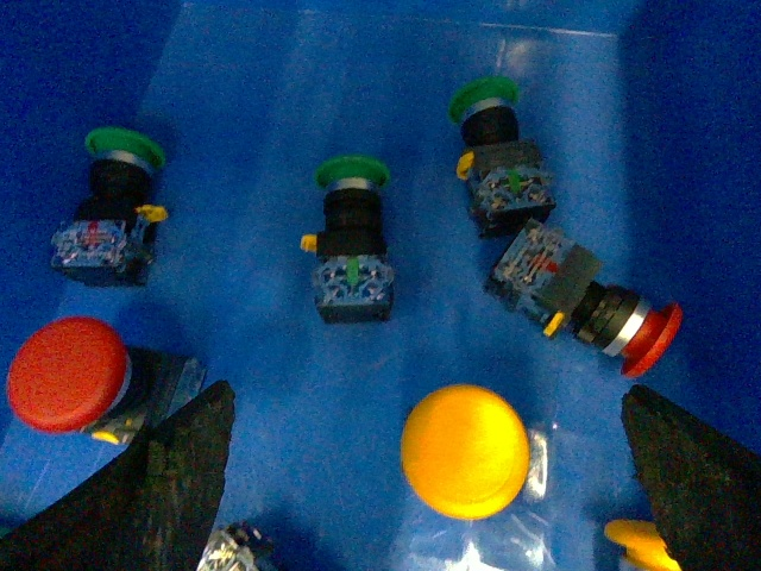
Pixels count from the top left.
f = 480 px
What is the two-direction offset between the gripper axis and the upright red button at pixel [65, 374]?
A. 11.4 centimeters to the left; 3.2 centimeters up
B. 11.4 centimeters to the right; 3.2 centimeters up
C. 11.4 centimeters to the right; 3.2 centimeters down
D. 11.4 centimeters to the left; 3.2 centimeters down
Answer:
D.
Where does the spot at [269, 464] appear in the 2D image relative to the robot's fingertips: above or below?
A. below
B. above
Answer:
A.
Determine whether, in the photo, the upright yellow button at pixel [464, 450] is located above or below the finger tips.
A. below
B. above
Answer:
A.
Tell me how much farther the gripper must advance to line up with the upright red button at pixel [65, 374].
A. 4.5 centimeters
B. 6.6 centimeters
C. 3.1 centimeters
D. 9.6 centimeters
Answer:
A.
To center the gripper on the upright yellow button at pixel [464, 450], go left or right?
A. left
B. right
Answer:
B.
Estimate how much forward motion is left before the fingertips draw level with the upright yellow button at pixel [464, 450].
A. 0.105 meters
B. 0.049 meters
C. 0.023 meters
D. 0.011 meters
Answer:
C.
